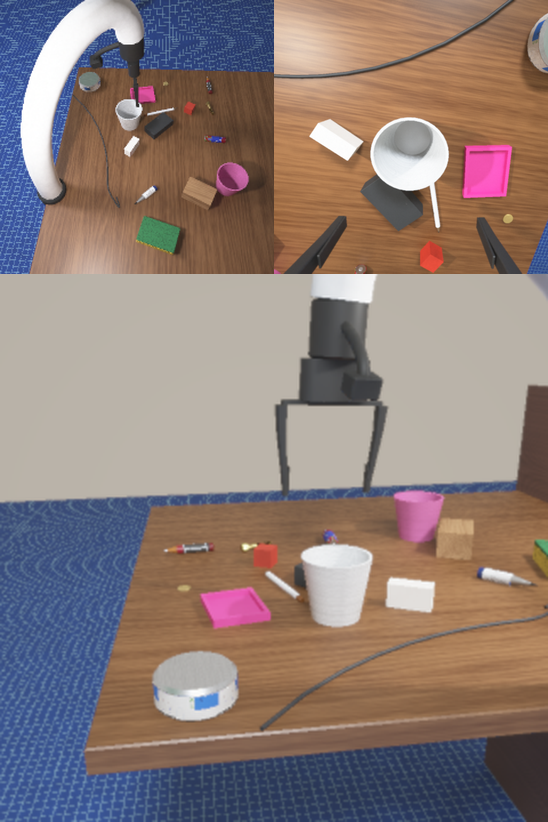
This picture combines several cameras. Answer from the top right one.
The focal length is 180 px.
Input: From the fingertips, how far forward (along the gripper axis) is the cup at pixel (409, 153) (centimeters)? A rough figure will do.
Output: 16 cm
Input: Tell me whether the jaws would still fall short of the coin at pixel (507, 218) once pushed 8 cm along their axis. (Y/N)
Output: Y
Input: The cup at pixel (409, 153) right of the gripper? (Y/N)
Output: N
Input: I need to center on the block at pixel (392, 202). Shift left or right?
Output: left
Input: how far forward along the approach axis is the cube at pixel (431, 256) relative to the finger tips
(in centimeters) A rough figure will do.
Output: 14 cm
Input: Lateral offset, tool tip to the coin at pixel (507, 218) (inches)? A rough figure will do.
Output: 7 in right
